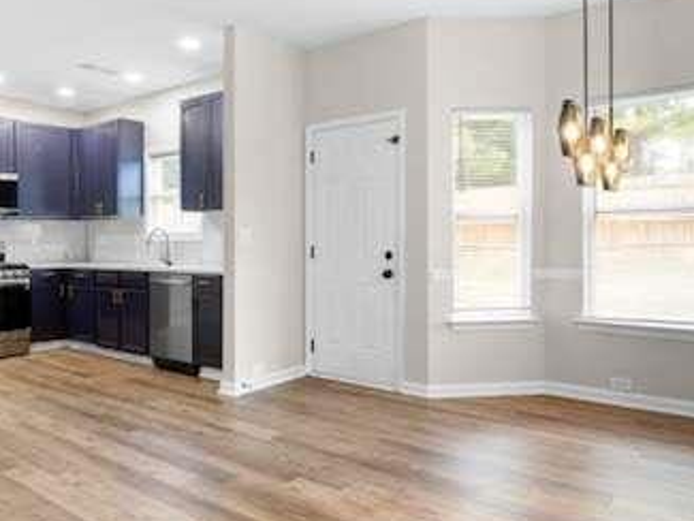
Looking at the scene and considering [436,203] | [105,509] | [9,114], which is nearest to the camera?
[105,509]

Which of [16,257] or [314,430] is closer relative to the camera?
[314,430]

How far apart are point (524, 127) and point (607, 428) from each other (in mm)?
2240

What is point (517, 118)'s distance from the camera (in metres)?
4.77

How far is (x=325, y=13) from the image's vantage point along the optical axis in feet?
14.4

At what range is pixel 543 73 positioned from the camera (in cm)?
470

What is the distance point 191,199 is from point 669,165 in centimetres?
390

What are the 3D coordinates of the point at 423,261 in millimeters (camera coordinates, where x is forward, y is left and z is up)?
(4662, -571, 6)

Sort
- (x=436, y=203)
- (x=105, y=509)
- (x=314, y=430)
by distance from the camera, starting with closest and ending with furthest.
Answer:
(x=105, y=509) → (x=314, y=430) → (x=436, y=203)

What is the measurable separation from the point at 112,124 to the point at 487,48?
4.14 meters

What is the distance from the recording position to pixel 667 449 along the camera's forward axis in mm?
3646

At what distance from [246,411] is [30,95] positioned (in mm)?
4560

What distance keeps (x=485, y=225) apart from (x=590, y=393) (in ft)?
4.72

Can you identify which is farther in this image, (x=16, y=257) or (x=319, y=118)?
(x=16, y=257)

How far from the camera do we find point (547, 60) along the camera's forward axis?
15.4 ft

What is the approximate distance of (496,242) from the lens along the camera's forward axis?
480cm

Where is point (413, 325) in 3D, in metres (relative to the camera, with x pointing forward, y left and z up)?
(4.75, -0.49, -0.49)

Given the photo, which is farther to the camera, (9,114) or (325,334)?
(9,114)

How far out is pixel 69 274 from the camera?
252 inches

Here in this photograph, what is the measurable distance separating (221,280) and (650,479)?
3.29 meters

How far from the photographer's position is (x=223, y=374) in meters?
4.80

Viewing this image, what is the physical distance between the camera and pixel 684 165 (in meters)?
4.25

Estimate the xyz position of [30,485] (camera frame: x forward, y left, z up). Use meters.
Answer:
(2.97, 1.57, -1.11)
